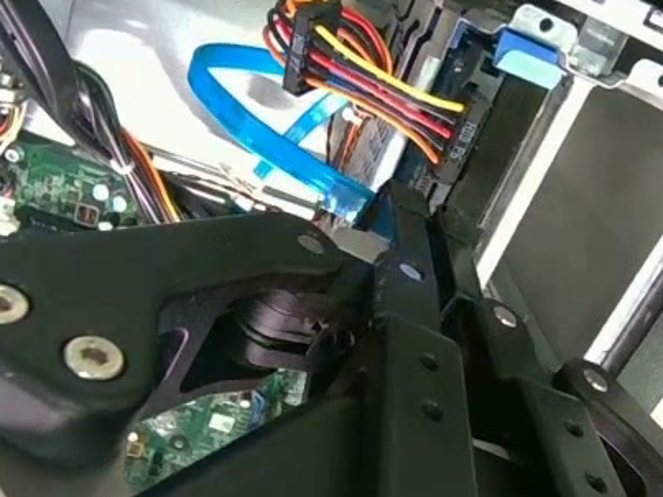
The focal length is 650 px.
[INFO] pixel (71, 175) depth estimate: 32.8 cm
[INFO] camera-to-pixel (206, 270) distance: 9.6 cm
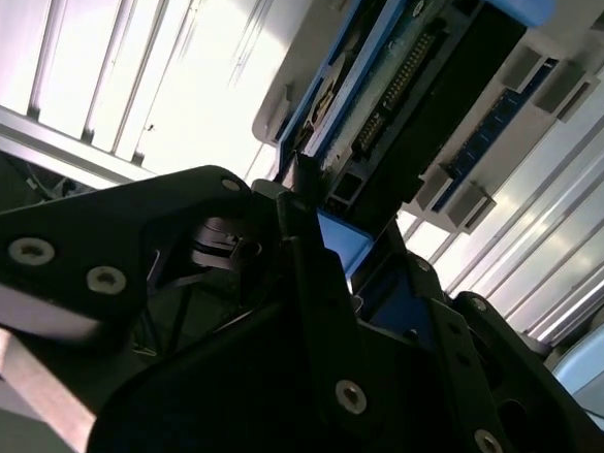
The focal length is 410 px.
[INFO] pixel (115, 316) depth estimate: 6.5 cm
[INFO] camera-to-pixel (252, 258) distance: 11.5 cm
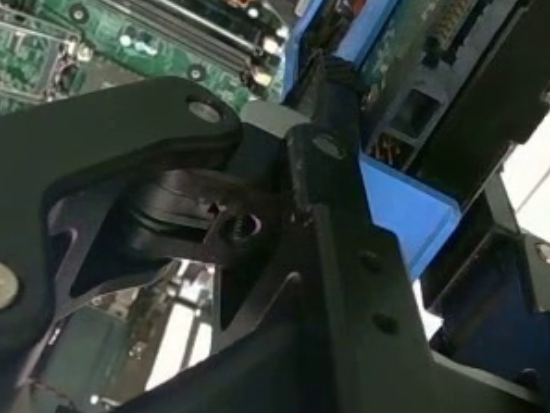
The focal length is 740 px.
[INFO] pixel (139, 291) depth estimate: 52.7 cm
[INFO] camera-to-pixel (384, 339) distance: 8.1 cm
